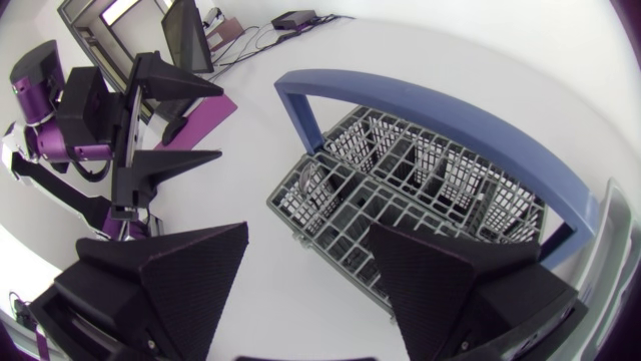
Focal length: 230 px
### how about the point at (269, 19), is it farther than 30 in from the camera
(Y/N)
Y.

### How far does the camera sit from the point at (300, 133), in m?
Depth: 0.197 m.

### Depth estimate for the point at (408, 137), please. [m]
Around 0.194 m.

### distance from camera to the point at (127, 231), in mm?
About 321 mm from the camera.

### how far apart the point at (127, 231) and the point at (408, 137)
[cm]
Somewhere around 48.3 cm.

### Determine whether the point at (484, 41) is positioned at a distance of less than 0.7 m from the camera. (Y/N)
Y.

